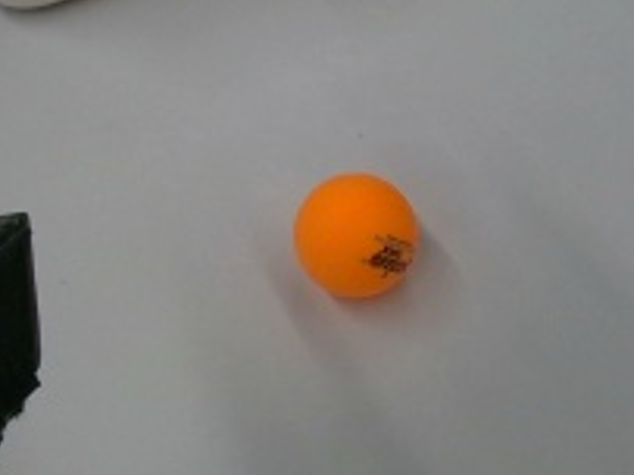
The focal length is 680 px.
Question: Give me the depth of the ball at (357, 235). Use a full sentence.
Answer: From where the picture was taken, the ball at (357, 235) is about 20.7 cm away.

Question: Guess how far the point at (338, 76) is from the lens. Use a full sentence.
Answer: The distance between the lens and the point at (338, 76) is 29.2 cm.

Question: So how far away from us is the point at (295, 460) in this picture? Use a full sentence.
Answer: The point at (295, 460) is at a depth of 20.8 cm.

Question: What's the camera's distance to the point at (601, 48)? Use a full sentence.
Answer: Measured from the camera, the point at (601, 48) is 29.1 cm away.

Question: Give the depth of the point at (254, 10) relative to the camera. Use a full sentence.
Answer: The photo places the point at (254, 10) at a depth of 31.8 cm.

Question: what depth is the point at (616, 382) at
Use a full sentence.
Answer: The point at (616, 382) sits 21.4 cm from the camera.

Question: Estimate depth: the point at (270, 170). Use a full sentence.
Answer: From the viewpoint of this photo, the point at (270, 170) is 26.6 cm away.

